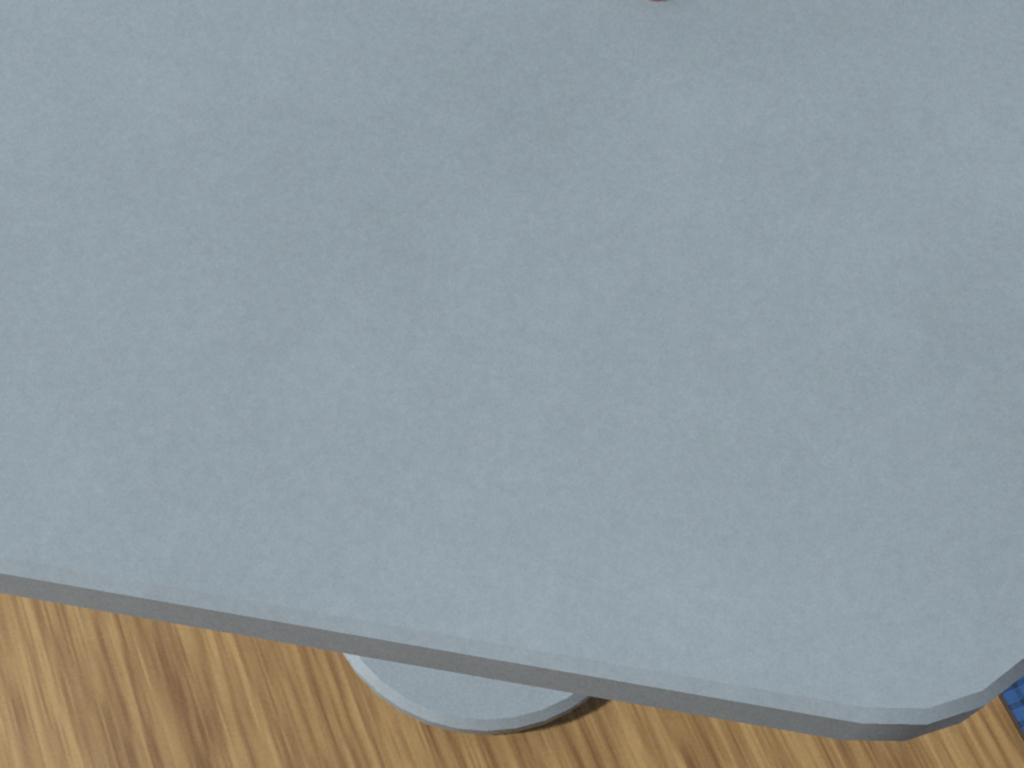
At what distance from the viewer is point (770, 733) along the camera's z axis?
1.050 feet

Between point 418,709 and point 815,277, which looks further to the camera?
point 418,709

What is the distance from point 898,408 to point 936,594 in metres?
0.02

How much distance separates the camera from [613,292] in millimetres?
124

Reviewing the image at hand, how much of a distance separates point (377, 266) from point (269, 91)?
0.02 m

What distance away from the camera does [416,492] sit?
0.379ft

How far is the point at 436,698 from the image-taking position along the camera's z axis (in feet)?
1.02

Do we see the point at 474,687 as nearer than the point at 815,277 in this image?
No

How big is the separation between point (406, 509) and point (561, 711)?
21.0cm

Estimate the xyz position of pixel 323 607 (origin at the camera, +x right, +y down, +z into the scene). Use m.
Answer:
(-0.015, 0.017, 0.111)

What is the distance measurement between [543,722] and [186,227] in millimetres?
212

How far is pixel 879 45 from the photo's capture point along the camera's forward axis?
0.452 feet

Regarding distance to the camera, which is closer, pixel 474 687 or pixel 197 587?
pixel 197 587

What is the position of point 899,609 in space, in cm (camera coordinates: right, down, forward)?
(3.1, 1.8, 11.3)

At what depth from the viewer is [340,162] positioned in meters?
0.13

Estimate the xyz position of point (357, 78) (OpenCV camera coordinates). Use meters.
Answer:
(-0.014, -0.028, 0.133)

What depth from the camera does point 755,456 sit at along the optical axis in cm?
11.8

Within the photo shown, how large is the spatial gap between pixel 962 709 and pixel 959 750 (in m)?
0.23

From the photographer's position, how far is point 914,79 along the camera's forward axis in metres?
0.14

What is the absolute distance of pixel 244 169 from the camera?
0.13 m
